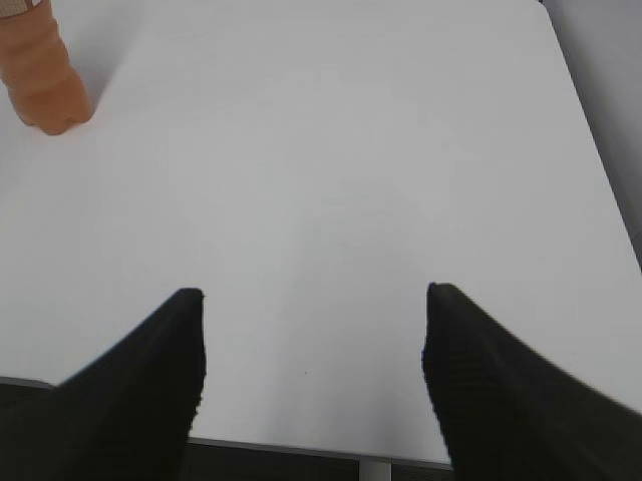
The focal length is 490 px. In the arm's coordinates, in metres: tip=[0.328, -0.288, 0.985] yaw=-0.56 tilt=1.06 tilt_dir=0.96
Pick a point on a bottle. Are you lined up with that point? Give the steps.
Bottle: pixel (47, 94)
Where the gripper would land if lowered vertically: (275, 477)
Error right in the image ≈ -0.202 m
Error up in the image ≈ 0.283 m
Image right, in the arm's axes = (cos(yaw), sin(yaw)) = (cos(-0.56), sin(-0.56)) = (0.847, -0.531)
Image up, in the arm's axes = (-sin(yaw), cos(yaw)) = (0.531, 0.847)
Move = error right × image right + error up × image up = -0.202 × (0.847, -0.531) + 0.283 × (0.531, 0.847) = (-0.021, 0.347) m
Goal = tip + move = (0.328, -0.288) + (-0.021, 0.347) = (0.307, 0.059) m
Distance to move = √((-0.021)² + 0.347²) = 0.348 m
Lined up (within 0.02 m)? 0.348 ≥ 0.02, so no
